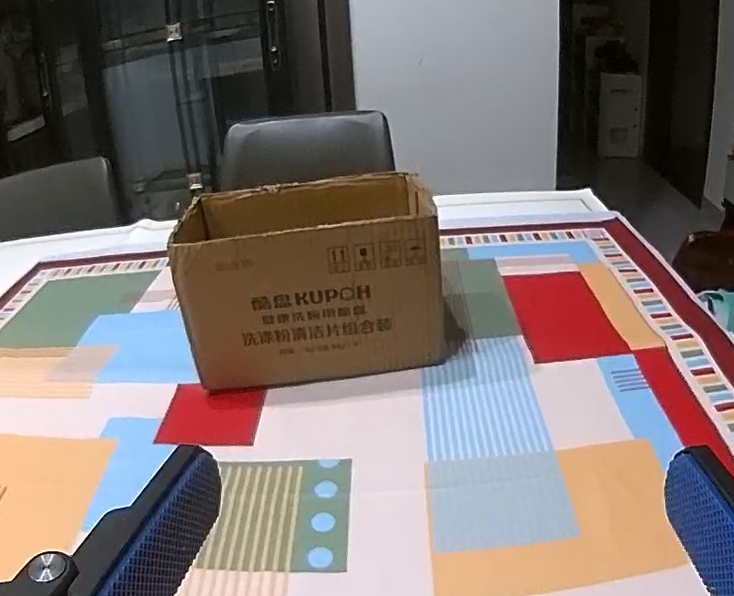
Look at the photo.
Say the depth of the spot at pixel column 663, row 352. 49.9 cm
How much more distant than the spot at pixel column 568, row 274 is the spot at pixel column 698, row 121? 191.3 cm
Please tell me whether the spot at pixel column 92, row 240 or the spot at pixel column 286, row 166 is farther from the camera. the spot at pixel column 286, row 166
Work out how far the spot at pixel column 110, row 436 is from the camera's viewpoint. 47.8 cm
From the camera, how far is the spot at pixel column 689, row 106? 269.0 cm
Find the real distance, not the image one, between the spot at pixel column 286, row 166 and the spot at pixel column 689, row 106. 263.6 cm
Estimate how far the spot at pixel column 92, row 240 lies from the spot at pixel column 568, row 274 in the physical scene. 81.7 cm
